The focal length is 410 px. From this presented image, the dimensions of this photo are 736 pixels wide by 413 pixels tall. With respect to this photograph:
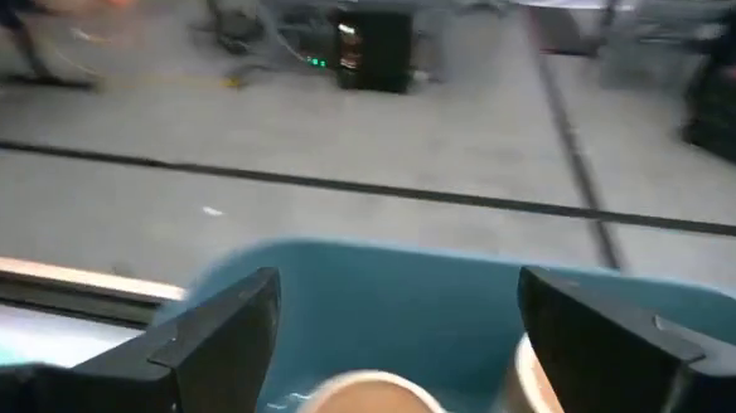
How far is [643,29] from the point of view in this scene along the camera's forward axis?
2.625 metres

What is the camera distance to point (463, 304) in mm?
219

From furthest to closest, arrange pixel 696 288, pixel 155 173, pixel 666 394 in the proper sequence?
pixel 155 173 → pixel 696 288 → pixel 666 394

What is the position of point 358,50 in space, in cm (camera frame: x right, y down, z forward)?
(-5.9, -95.5, 251.9)

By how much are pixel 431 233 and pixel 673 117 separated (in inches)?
74.66

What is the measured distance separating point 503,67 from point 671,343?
128.45 inches

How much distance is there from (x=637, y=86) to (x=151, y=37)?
370.4 cm

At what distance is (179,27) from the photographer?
3476mm

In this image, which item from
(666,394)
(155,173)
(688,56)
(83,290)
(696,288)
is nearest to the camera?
(666,394)

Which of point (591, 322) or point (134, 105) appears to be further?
point (134, 105)

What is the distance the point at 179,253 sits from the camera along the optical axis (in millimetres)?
1545

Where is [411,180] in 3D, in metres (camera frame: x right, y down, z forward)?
(0.204, -0.120, 1.928)

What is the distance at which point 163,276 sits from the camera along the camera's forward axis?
145.6cm

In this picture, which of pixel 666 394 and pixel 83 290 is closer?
pixel 666 394

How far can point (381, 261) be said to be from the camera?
0.695 ft

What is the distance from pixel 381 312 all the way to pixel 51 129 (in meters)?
2.739

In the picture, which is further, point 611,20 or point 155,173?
point 611,20

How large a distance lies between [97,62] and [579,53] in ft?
12.027

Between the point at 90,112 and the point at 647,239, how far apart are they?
2.977 m

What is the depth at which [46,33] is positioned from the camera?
10.478 feet

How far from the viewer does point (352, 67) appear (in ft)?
8.503

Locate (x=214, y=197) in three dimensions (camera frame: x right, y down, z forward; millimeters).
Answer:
(-684, -41, 1817)

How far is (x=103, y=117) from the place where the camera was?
2.361 meters
